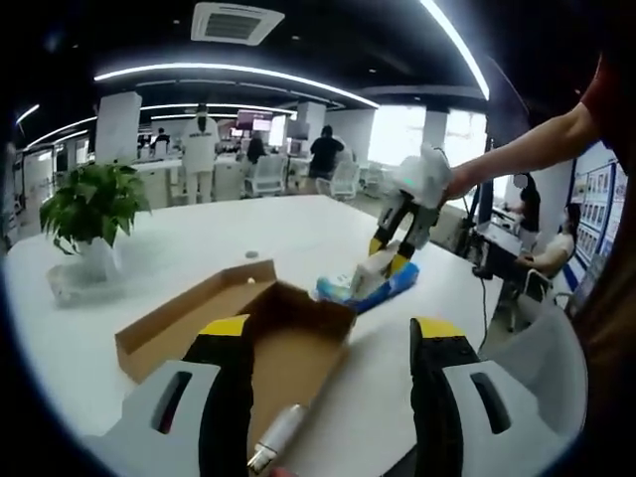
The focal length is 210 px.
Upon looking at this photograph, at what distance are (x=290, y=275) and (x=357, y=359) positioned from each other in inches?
10.96

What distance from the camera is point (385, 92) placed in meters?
4.443

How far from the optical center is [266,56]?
9.876ft

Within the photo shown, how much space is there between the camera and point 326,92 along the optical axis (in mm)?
5132

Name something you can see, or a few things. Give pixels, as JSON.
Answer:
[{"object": "blue packet", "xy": [383, 287]}, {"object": "potted plant", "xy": [89, 205]}]

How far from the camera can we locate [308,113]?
6057 mm

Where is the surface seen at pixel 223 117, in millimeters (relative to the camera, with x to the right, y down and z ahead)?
(-3172, -3424, 5216)

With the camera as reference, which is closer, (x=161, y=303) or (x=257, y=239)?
(x=161, y=303)

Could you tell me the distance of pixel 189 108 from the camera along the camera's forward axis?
4613mm

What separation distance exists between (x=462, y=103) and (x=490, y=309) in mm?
5219

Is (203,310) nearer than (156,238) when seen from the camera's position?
Yes

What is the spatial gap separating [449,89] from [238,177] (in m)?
4.584

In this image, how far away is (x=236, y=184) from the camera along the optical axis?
9.578ft

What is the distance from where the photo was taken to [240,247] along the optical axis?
0.615 meters

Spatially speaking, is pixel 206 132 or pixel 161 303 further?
pixel 206 132

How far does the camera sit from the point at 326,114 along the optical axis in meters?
6.665

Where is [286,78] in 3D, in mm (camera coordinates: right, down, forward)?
(-930, -3509, 3890)

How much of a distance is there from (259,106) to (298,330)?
276.36 inches
